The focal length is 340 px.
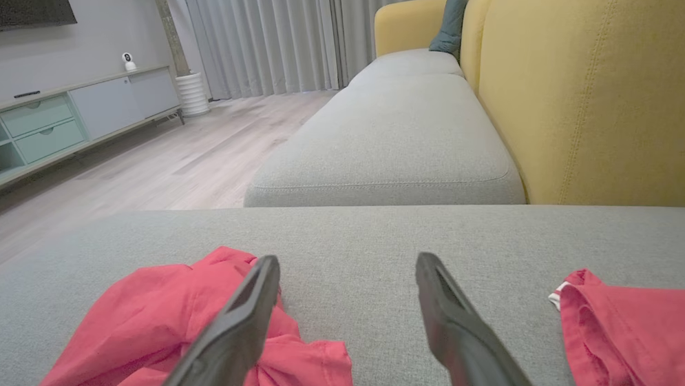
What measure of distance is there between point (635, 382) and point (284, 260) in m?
0.30

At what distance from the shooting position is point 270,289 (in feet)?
0.30

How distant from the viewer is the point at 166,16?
328.3 centimetres

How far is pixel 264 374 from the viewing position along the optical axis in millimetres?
179

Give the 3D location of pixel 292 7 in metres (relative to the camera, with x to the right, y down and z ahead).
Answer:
(-0.506, -1.842, 3.635)

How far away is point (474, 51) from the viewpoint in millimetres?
1556

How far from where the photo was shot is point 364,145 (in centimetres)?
74.6

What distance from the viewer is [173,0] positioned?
3.56 meters

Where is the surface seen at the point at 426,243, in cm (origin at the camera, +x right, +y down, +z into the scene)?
(9.0, 5.4, 35.9)

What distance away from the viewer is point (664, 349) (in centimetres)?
17.3

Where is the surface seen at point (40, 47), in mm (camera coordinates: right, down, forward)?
(-2033, -982, 2324)

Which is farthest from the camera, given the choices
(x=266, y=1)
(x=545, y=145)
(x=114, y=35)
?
(x=266, y=1)

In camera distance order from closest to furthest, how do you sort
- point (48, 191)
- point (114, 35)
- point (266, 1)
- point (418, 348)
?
point (418, 348)
point (48, 191)
point (114, 35)
point (266, 1)

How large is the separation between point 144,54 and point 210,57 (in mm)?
909

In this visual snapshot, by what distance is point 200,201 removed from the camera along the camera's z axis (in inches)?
60.39

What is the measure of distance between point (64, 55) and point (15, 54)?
342mm

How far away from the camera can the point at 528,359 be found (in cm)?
21.9

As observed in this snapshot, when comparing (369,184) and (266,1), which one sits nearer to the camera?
(369,184)

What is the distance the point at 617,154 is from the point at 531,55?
0.28 meters

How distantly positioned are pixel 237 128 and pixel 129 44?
1318mm

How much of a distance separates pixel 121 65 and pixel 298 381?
354.6cm

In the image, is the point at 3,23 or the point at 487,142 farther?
the point at 3,23

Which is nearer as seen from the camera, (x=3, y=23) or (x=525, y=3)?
(x=525, y=3)
